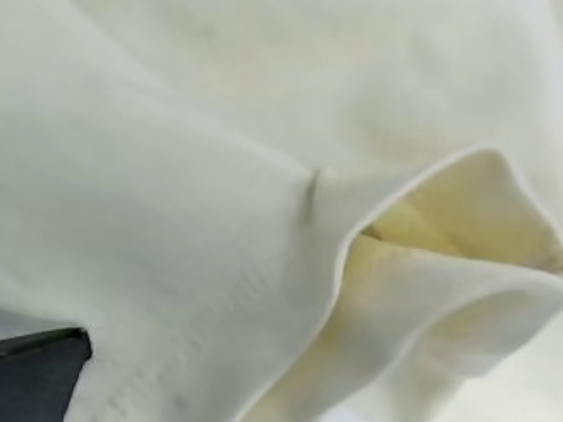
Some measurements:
Q: farther from camera: the spot at pixel <253, 35> or the spot at pixel <218, 289>?
A: The spot at pixel <253, 35>.
Q: How far is the spot at pixel <232, 78> from where the picture was taken (cm)?
A: 11.7 cm.
Q: Estimate how far the spot at pixel <423, 74> lies from the spot at pixel <253, 35> in the physical scene. Answer in cm.
A: 3.9 cm.
